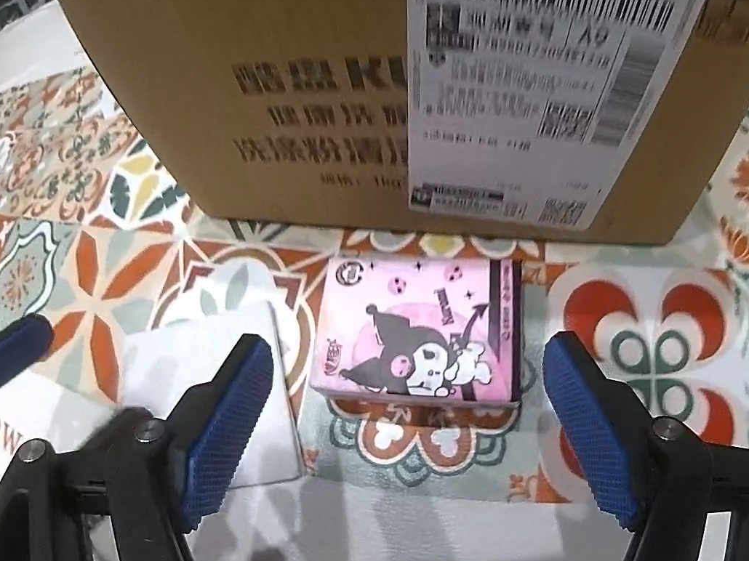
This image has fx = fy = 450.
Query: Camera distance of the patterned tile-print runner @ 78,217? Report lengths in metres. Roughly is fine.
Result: 0.24 m
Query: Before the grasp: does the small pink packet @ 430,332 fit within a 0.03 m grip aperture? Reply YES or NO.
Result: NO
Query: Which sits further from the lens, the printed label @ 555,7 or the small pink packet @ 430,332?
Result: The small pink packet
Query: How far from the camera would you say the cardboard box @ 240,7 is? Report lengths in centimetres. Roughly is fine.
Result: 11 cm
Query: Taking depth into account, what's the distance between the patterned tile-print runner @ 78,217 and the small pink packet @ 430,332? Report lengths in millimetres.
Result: 243 mm
